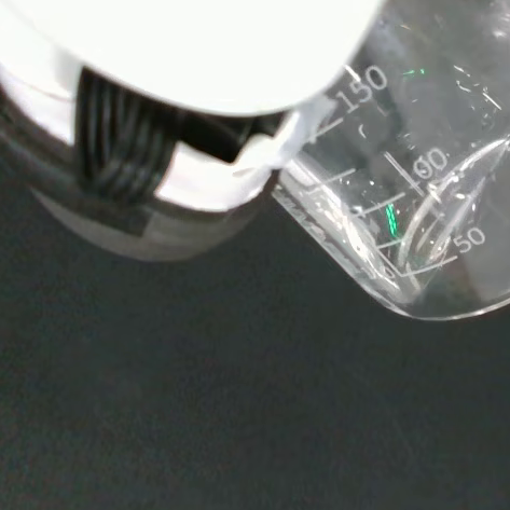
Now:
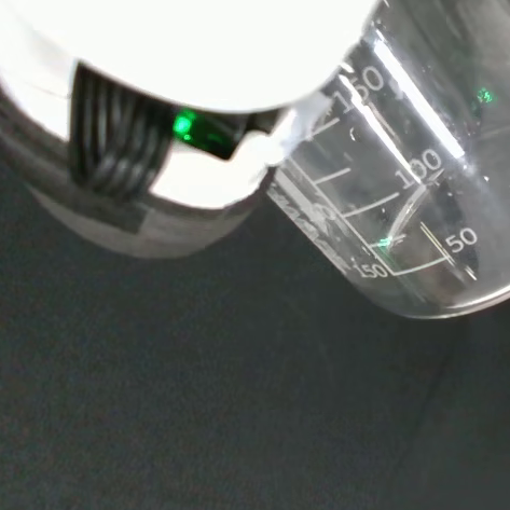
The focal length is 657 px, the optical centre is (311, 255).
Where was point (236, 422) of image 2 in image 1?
[315, 489]
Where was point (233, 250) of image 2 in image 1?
[297, 292]
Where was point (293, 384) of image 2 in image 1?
[380, 446]
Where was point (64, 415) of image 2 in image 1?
[119, 474]
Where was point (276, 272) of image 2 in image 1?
[348, 315]
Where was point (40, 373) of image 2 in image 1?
[94, 426]
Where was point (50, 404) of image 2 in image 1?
[104, 461]
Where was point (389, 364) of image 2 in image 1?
[499, 425]
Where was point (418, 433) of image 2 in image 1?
out of view
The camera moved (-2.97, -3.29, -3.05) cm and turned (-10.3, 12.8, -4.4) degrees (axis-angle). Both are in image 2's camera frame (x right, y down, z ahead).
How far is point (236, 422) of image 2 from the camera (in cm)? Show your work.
Match in image 1: (315, 489)
Lens distortion: small
With the camera's turn undone = (315, 489) rotated by (10.3, -12.8, 4.4) degrees = (156, 361)
Disparity in x = 156 − 236 = -80 px
Pixels from centre = 156 − 311 = -155 px
Depth = (focal length × move right − pixels from centre × move ahead) / disparity = (657 × (-2.97) − (-155) × (-3.05)) / (-80) = (-1951.29 − 472.75) / (-80) = -2424.04 / (-80) = 30.3 cm
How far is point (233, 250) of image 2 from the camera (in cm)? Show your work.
Match in image 1: (297, 292)
Lens distortion: small
With the camera's turn undone = (297, 292) rotated by (10.3, -12.8, 4.4) degrees = (148, 165)
Disparity in x = 148 − 233 = -85 px
Pixels from centre = 148 − 311 = -163 px
Depth = (focal length × move right − pixels from centre × move ahead) / disparity = (657 × (-2.97) − (-163) × (-3.05)) / (-85) = (-1951.29 − 497.15) / (-85) = -2448.44 / (-85) = 28.8 cm
